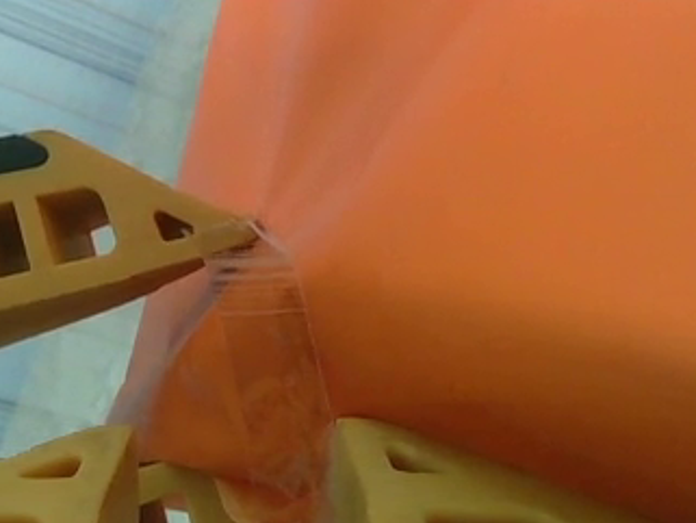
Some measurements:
Query: Let me know the depth of pixel (514,493). In cm, please.
Result: 8.0 cm
Query: Let me know the depth of pixel (317,346). In cm, please.
Result: 10.5 cm
Query: Let me know the depth of pixel (46,133). In cm, please.
Result: 12.1 cm
Query: Let me know the depth of pixel (224,424). In cm, please.
Result: 11.4 cm
Query: Let me know the depth of pixel (308,320). In cm, please.
Result: 10.6 cm
